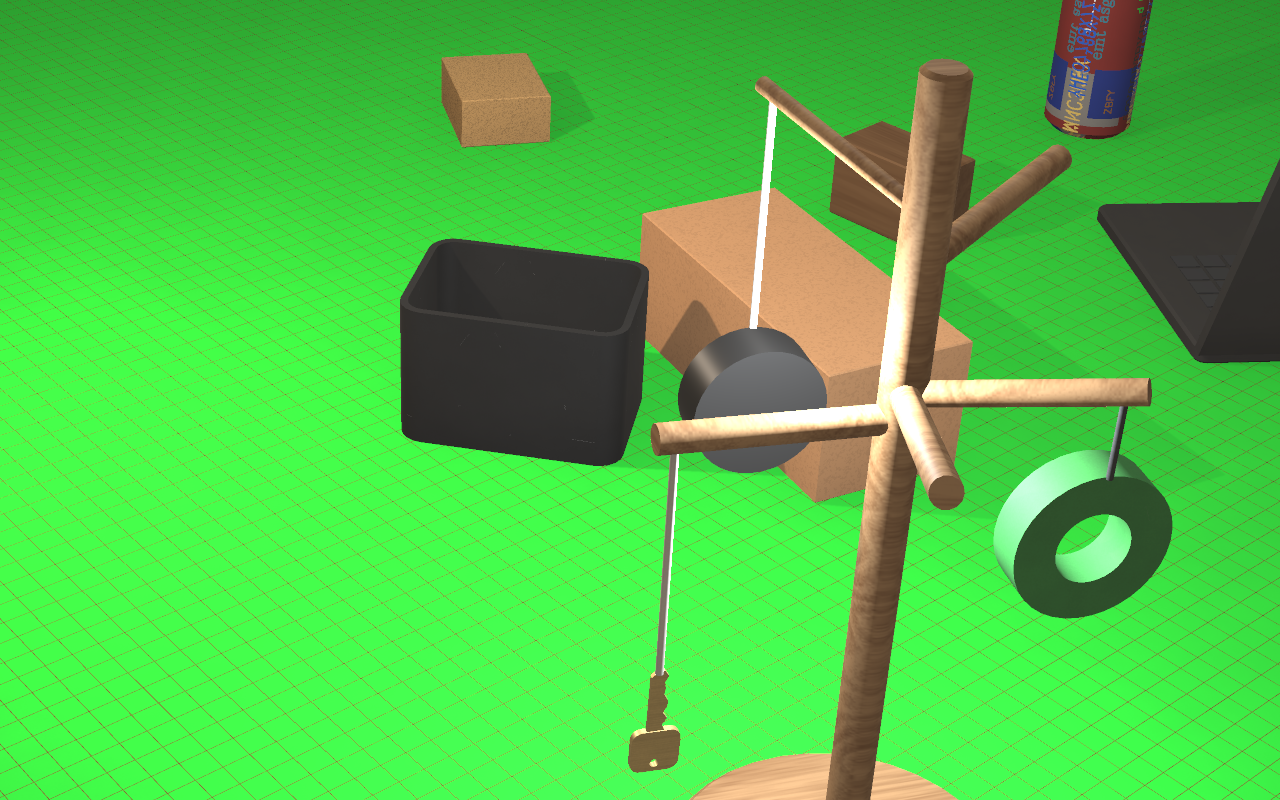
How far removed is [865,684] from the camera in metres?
0.87

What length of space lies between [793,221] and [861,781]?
0.51m

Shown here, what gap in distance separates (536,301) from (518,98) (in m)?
0.35

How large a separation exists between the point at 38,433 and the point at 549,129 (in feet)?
1.72

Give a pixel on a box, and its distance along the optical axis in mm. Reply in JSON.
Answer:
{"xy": [495, 100], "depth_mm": 1583}

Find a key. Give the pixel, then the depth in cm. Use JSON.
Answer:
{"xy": [655, 734], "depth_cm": 86.2}

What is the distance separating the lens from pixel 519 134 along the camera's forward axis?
1.60 m

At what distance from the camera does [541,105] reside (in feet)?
5.23

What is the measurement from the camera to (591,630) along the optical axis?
1.10m

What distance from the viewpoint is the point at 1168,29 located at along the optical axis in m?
1.89

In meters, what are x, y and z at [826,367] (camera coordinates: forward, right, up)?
(1.171, 0.104, 0.018)

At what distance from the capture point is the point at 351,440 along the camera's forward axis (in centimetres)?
124.0

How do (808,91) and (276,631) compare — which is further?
(808,91)

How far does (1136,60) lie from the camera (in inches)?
64.56

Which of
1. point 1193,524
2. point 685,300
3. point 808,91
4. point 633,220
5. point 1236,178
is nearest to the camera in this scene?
point 1193,524

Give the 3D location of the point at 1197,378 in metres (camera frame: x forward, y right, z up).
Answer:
(1.353, 0.360, 0.014)

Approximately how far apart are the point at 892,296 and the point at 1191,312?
68.0 cm

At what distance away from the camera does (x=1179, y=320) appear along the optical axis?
1395 millimetres

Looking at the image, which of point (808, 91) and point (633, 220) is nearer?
point (633, 220)
